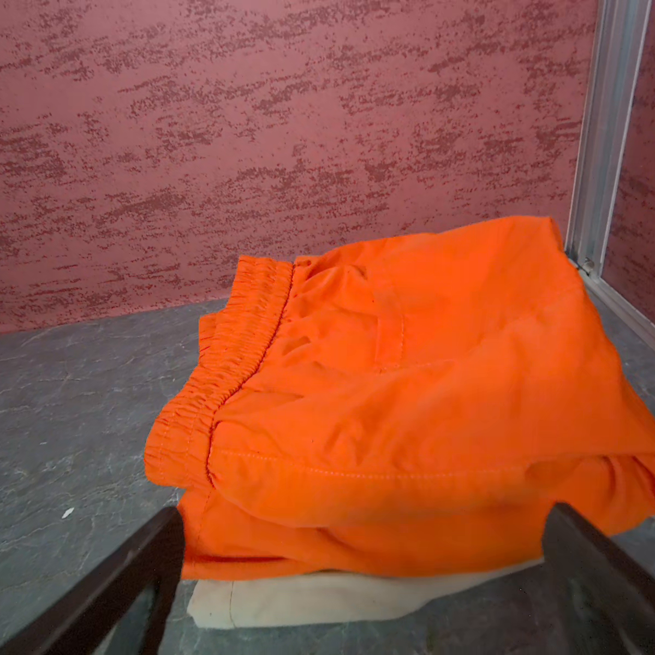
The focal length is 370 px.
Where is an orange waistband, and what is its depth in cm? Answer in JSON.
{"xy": [246, 326], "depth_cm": 27.9}
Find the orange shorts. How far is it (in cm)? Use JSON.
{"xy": [406, 399], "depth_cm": 19.8}
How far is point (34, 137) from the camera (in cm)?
42.0
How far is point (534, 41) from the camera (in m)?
0.375
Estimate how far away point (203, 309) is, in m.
0.478
